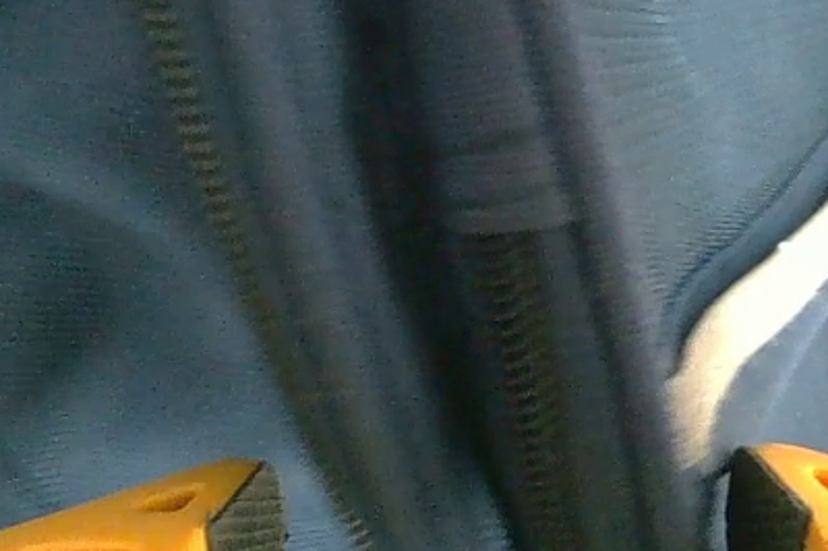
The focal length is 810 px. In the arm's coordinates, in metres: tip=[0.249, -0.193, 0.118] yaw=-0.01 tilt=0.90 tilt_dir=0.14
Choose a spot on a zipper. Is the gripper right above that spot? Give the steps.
Zipper: at (520, 324)
Spot straight below the gripper: (497, 486)
Gap right in the image ≈ 0.003 m
Gap up in the image ≈ 0.020 m
Image right, in the arm's axes = (cos(yaw), sin(yaw)) = (cos(-0.01), sin(-0.01)) = (1.000, -0.010)
Image up, in the arm's axes = (-sin(yaw), cos(yaw)) = (0.010, 1.000)
Move = gap right × image right + gap up × image up = 0.003 × (1.000, -0.010) + 0.020 × (0.010, 1.000) = (0.003, 0.020) m
Target = tip + move = (0.249, -0.193) + (0.003, 0.020) = (0.252, -0.173) m
Length of the move = √(0.003² + 0.020²) = 0.02022 m
Lined up (within 0.02 m)? 0.02022 ≥ 0.02, so no
